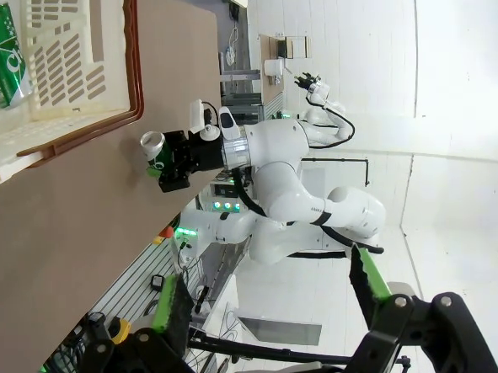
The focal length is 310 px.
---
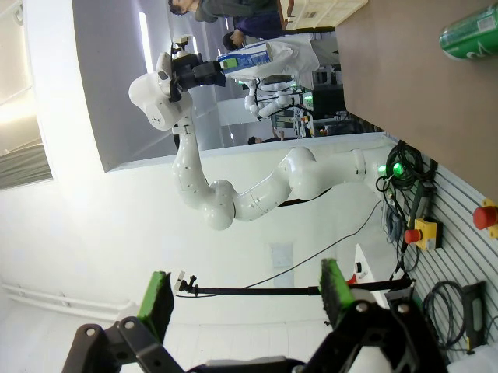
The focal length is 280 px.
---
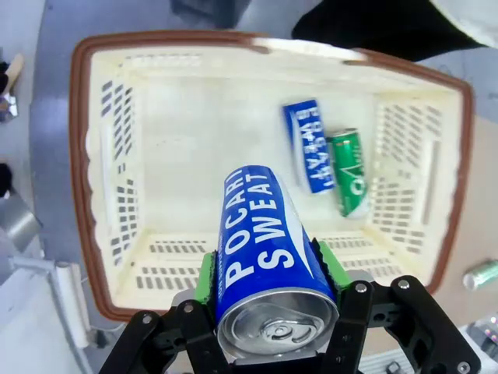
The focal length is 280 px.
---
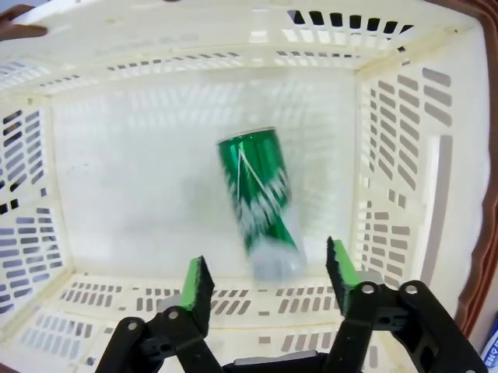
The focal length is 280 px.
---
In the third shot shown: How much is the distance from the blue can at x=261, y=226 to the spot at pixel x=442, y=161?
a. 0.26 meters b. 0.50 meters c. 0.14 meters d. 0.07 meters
a.
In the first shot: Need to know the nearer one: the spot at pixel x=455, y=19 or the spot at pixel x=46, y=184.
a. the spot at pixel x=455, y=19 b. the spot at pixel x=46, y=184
b.
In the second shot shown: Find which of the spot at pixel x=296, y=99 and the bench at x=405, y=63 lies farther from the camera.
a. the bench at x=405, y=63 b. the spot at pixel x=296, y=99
b.
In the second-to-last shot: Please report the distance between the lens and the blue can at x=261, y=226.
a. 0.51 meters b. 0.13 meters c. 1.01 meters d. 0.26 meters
b.
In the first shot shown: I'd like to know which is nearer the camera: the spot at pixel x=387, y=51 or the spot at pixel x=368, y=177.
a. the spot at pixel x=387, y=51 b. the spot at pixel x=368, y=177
a.
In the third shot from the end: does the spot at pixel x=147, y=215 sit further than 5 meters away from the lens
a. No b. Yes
a.
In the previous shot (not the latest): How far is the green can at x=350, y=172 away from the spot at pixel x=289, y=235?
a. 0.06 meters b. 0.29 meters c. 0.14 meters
b.
